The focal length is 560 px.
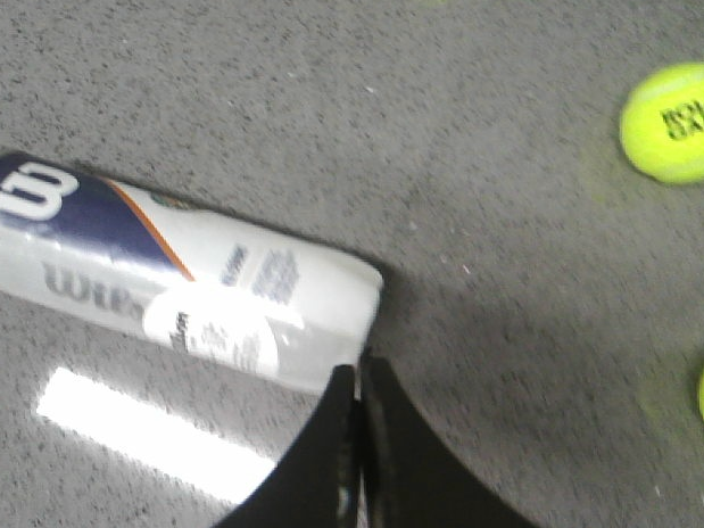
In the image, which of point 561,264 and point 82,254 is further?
point 561,264

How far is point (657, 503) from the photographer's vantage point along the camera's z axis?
1.062ft

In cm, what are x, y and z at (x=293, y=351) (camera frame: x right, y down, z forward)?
(-2.7, 4.1, 26.5)

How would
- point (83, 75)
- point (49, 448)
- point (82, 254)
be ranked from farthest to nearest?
point (83, 75)
point (49, 448)
point (82, 254)

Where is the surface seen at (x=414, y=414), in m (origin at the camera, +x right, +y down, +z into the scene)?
(0.010, 0.024, 0.091)

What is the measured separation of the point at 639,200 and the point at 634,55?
0.10 meters

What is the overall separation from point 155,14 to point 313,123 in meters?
0.13

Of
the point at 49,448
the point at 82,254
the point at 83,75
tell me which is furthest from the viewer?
the point at 83,75

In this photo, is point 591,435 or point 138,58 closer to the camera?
point 591,435

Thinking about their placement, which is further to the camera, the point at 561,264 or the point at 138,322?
the point at 561,264

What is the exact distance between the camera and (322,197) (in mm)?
349

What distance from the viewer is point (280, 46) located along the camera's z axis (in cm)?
36.6

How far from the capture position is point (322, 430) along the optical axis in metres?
0.09

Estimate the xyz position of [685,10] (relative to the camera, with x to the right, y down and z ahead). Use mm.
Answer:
(227, -172, 380)

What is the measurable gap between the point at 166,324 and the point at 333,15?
23.4 centimetres

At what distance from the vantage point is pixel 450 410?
329mm

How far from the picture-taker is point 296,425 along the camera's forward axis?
0.32 meters

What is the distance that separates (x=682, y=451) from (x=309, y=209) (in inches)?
10.24

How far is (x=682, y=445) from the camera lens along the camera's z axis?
0.33 meters

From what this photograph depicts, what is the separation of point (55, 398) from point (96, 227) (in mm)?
117

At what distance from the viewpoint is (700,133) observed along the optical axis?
30.1cm

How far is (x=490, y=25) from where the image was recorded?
1.227 ft

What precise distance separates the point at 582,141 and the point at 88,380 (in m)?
0.34
